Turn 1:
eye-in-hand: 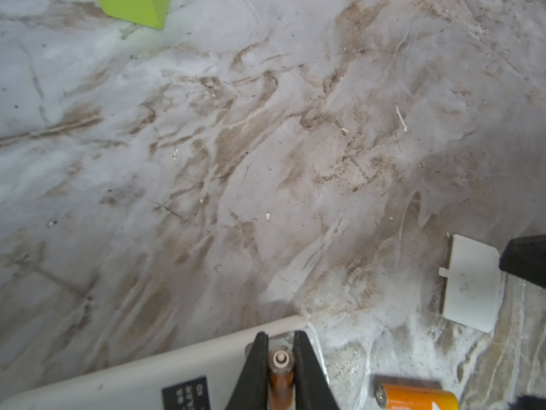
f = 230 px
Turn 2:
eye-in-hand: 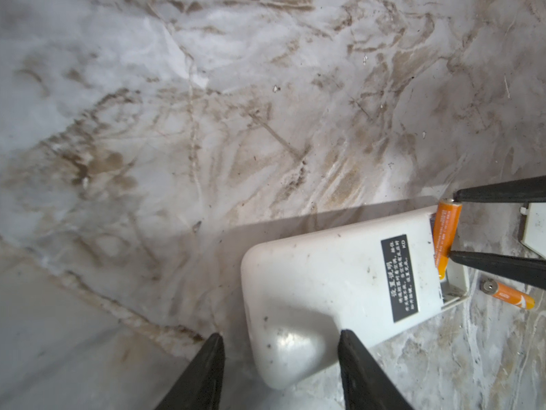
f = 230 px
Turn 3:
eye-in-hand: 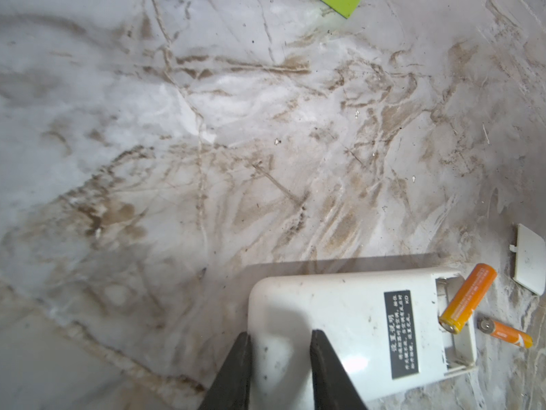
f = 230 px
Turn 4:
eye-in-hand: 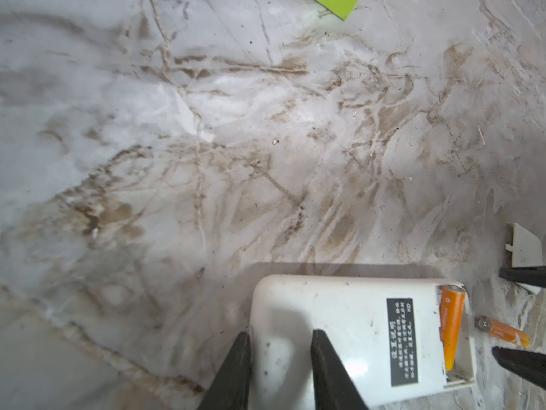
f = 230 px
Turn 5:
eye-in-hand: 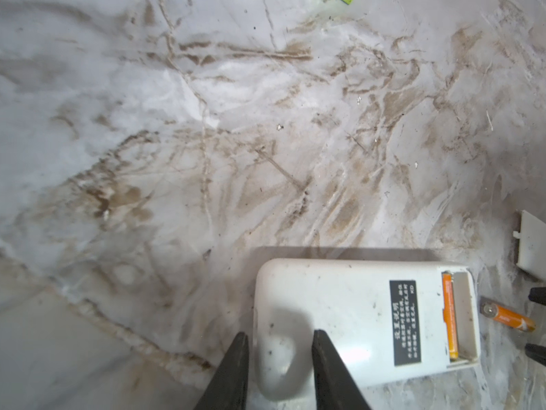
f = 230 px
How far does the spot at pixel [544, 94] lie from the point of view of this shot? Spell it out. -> Twenty-five centimetres
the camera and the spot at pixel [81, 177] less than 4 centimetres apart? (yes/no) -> No
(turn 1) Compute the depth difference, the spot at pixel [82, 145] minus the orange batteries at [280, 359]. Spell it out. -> Four centimetres
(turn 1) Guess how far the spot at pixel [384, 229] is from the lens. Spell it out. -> Fourteen centimetres
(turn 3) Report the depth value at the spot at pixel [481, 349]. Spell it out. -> Fifteen centimetres
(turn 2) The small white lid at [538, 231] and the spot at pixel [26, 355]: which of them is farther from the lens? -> The small white lid at [538, 231]
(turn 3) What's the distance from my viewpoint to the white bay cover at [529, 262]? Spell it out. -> Eighteen centimetres
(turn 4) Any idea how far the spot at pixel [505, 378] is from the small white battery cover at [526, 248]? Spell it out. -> Ten centimetres
